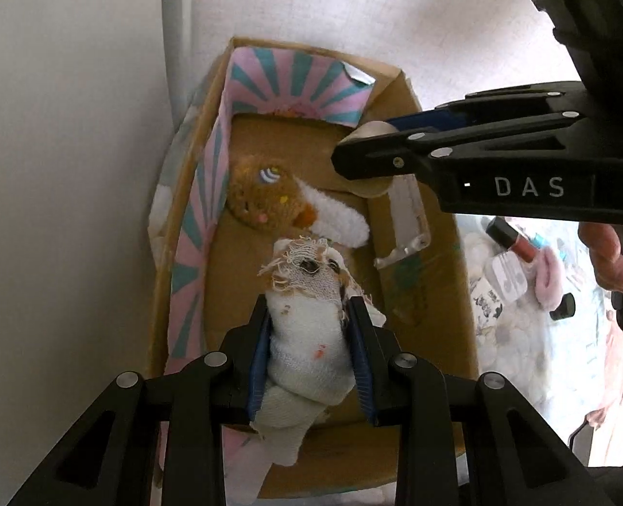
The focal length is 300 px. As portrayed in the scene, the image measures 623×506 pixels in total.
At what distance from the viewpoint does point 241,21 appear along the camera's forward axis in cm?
21.6

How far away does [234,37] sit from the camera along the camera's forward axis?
8.98 inches

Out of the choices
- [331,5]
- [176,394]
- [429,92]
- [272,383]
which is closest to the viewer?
[176,394]

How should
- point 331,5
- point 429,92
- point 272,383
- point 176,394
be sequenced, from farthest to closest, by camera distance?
point 429,92 → point 331,5 → point 272,383 → point 176,394

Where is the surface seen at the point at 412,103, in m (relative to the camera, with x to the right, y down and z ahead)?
(0.096, -0.141, 0.245)

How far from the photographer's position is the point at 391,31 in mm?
225

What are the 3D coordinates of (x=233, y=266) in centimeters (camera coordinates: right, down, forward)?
(-6.7, 1.1, 25.1)

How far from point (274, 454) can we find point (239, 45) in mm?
321

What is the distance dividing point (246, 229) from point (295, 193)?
55 millimetres

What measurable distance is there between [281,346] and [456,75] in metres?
0.324

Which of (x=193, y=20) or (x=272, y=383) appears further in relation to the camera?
(x=193, y=20)

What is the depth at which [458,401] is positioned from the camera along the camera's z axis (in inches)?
2.69

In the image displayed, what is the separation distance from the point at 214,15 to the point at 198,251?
0.227 m

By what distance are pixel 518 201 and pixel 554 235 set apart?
41.9 cm

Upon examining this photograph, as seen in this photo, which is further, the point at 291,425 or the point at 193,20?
the point at 193,20

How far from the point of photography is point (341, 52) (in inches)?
9.84

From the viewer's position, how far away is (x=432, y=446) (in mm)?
51

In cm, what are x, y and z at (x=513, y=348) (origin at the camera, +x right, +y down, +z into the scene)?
(24.9, 11.8, 29.2)

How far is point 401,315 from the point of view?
0.234 metres

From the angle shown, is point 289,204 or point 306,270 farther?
point 289,204

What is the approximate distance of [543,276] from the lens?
32.2 cm

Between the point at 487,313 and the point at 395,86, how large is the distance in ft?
0.889

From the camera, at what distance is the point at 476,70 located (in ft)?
0.806
